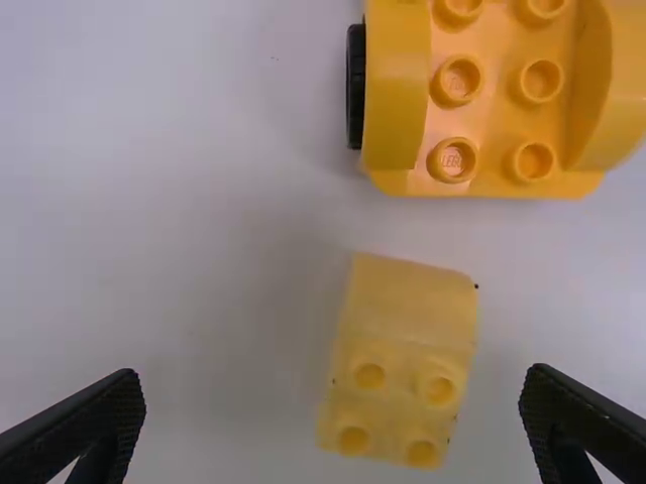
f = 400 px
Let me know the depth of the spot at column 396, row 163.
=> 8.2 cm.
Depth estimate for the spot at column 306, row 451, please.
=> 11.7 cm.
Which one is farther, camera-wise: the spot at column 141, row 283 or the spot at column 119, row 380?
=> The spot at column 141, row 283.
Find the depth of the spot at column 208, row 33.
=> 9.8 cm.
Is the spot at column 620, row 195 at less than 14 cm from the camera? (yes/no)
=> Yes.
